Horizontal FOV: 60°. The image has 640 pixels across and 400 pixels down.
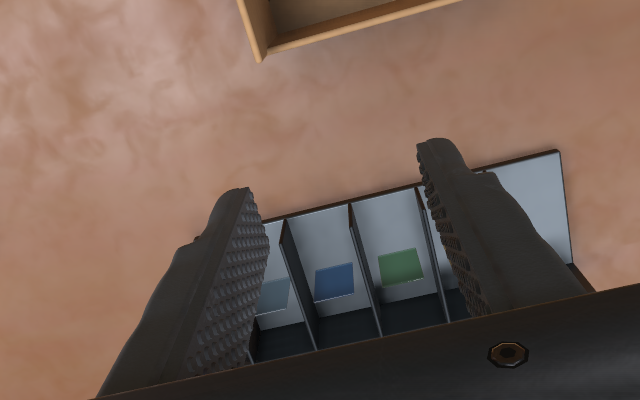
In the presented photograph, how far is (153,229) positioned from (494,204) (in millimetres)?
356

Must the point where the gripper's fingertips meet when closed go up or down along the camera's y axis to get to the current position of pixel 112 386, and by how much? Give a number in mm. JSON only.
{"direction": "down", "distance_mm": 34}

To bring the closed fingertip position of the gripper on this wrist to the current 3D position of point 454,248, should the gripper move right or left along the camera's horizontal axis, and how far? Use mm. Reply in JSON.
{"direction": "right", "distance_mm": 24}

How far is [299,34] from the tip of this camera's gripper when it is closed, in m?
0.17

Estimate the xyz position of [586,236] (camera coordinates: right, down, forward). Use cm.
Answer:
(20.5, 2.8, 42.9)

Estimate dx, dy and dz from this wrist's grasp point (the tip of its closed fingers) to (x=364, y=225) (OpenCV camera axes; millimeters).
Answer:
(27, 20, 236)

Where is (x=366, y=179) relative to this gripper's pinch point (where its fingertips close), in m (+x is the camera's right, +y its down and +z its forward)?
(0.028, -0.014, 0.230)

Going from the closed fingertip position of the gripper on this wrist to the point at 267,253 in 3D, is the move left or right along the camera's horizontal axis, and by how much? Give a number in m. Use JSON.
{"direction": "left", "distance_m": 0.024}

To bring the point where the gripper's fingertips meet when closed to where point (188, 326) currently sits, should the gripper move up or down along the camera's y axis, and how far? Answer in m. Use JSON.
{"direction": "down", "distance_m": 0.027}

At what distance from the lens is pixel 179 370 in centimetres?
10.1

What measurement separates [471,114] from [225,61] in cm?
17.6

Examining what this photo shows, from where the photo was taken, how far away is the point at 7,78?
39.2 centimetres

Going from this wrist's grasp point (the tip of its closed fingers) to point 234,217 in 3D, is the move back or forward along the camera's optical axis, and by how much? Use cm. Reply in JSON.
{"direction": "back", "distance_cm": 2.4}

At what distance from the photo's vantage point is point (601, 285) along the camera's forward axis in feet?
1.46

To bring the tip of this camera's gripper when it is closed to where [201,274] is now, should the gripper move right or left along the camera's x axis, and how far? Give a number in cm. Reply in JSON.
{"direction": "left", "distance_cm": 3.5}

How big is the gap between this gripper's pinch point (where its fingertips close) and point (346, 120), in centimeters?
22.0

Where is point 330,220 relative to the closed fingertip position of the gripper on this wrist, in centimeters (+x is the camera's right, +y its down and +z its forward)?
(0.1, 1.6, 23.5)

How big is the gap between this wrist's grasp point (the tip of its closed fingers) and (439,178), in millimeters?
46

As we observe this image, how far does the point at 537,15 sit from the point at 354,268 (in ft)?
0.73

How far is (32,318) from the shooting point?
0.47m
